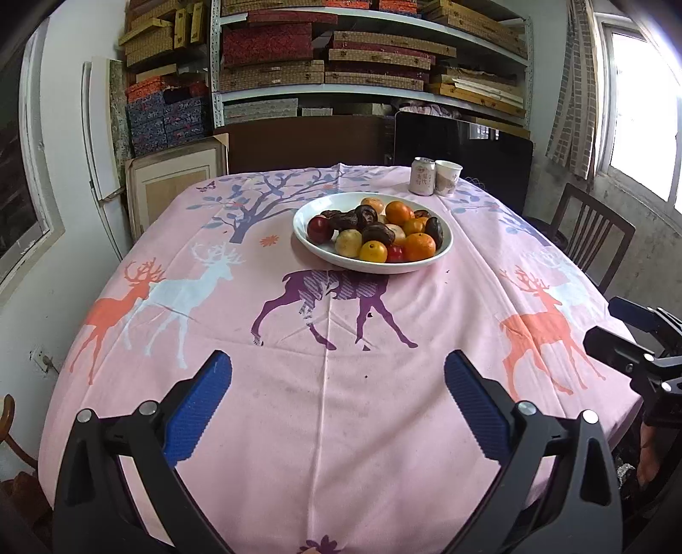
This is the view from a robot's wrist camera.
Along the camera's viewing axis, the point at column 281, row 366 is 23.9cm out.
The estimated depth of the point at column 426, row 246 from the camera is 34.0cm.
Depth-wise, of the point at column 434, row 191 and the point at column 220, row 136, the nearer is the point at column 434, row 191.
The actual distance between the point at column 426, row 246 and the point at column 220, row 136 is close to 123.3cm.
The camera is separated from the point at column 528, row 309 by 29.0cm.
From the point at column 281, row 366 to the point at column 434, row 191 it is 59.2cm.
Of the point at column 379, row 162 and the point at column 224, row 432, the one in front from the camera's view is the point at column 224, row 432.
